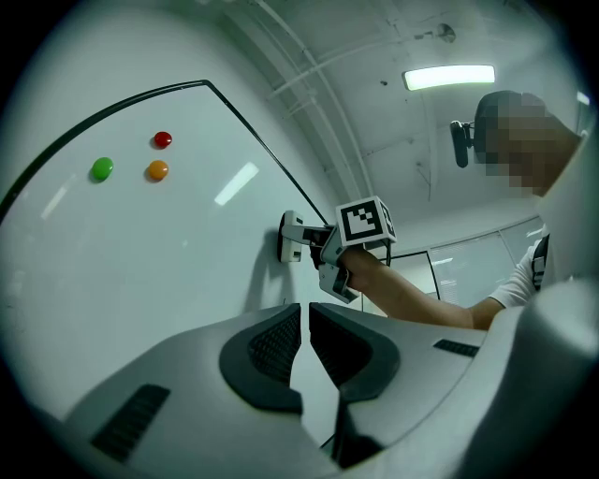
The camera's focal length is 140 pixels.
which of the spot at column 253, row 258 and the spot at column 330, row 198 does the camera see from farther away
the spot at column 330, row 198

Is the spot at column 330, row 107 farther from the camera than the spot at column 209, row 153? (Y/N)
Y

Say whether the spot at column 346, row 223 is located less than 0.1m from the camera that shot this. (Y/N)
N

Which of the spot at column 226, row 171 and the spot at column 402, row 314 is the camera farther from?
the spot at column 226, row 171

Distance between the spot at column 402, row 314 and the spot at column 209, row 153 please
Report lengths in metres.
0.439m

